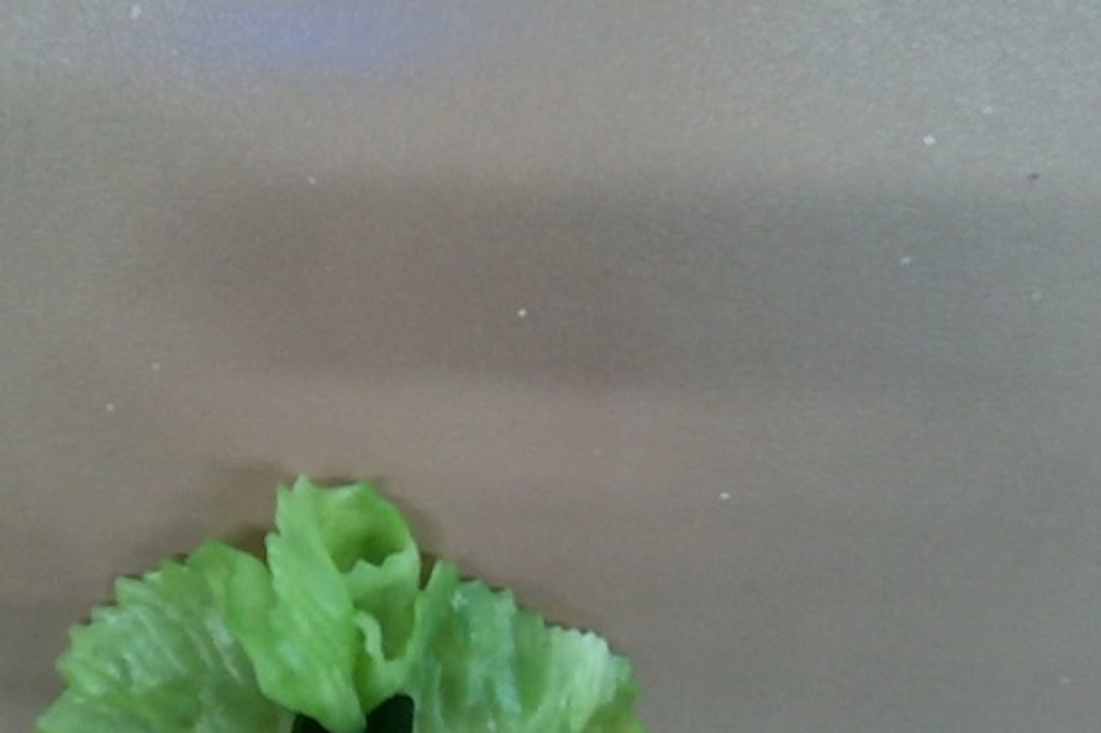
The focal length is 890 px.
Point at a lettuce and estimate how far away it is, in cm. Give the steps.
Position in the image: (217, 646)
Endpoints: (60, 658), (621, 658)
Span in the image = 621 − 60 = 561 px
Real span ≈ 10.1 cm
Depth = focal length × real span ÷ span in the image = 890 × 10.1 ÷ 561 = 16.0 cm
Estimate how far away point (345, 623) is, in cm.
15.0
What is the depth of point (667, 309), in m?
0.142
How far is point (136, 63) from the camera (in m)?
0.127
